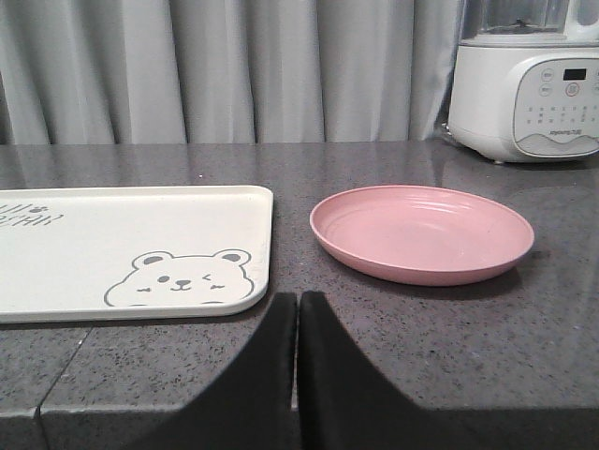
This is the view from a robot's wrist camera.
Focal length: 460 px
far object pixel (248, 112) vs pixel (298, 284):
Pixel (248, 112)
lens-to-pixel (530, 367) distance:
0.288 metres
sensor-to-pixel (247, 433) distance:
0.061 metres
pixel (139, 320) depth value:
0.337 metres
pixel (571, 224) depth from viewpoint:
0.488 metres
